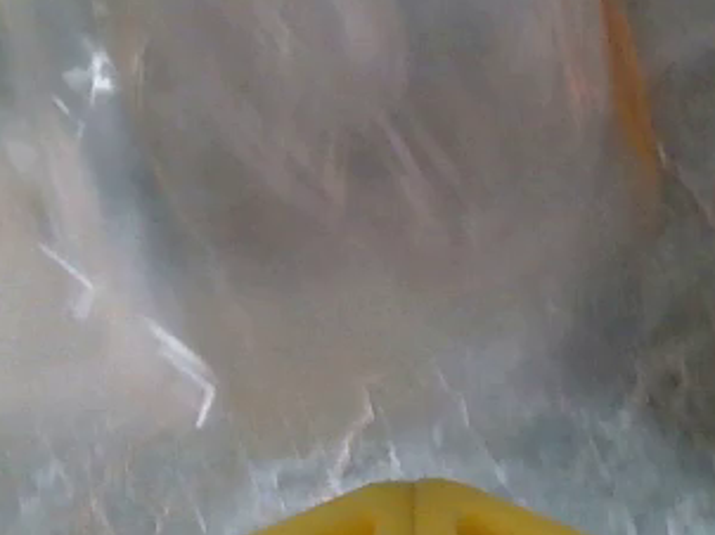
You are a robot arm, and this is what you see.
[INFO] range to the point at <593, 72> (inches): 4
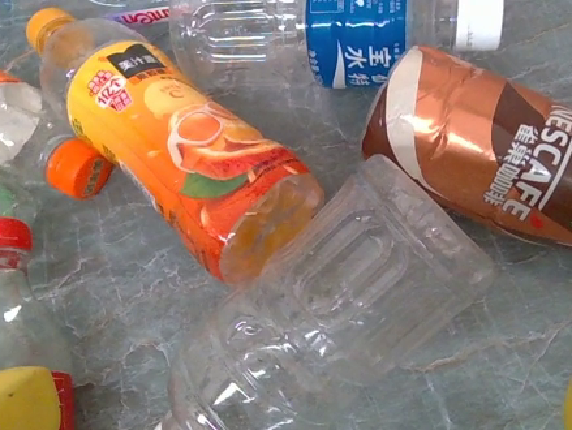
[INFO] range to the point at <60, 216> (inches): 12
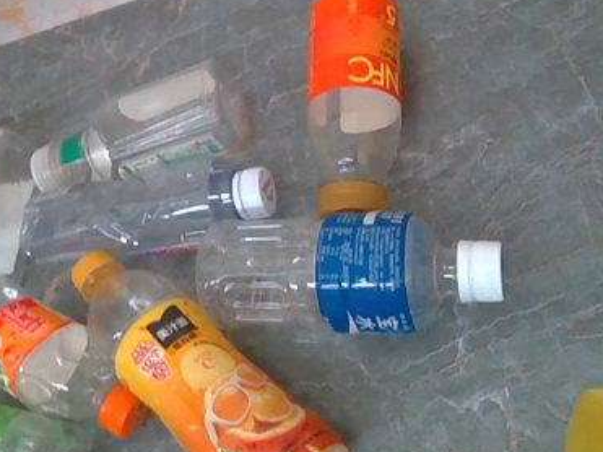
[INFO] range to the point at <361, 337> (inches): 15
